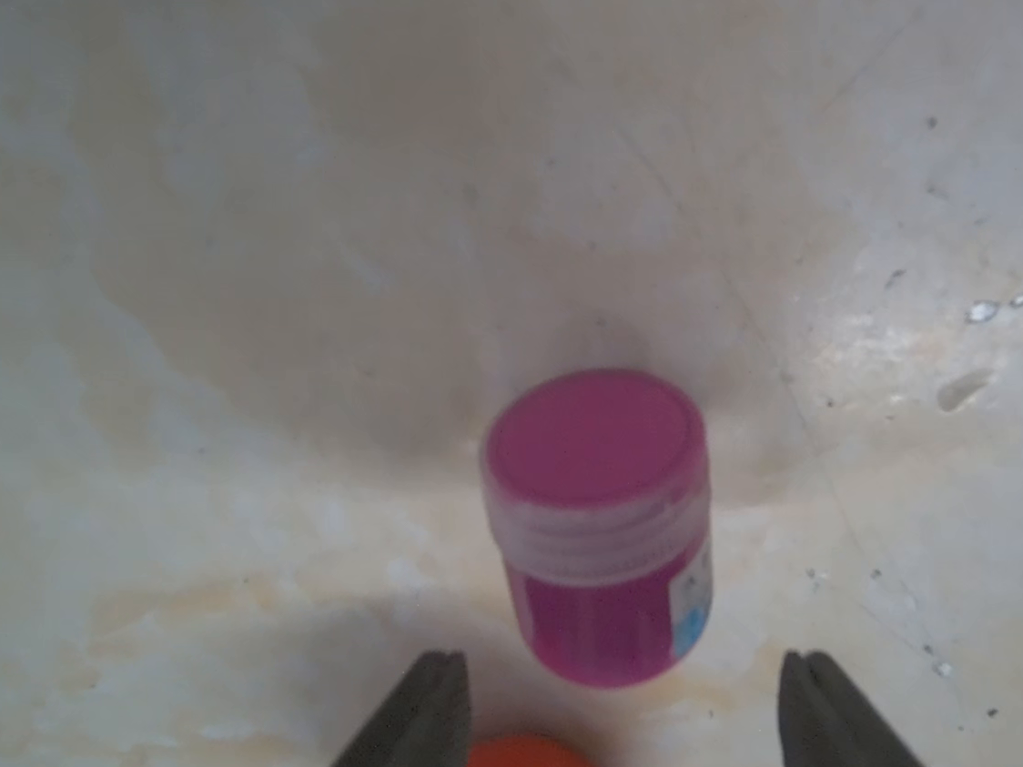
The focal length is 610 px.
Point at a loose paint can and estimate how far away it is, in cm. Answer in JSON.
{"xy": [601, 529], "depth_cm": 7.9}
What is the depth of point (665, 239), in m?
0.092
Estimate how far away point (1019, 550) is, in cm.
11.2
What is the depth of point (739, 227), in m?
0.090
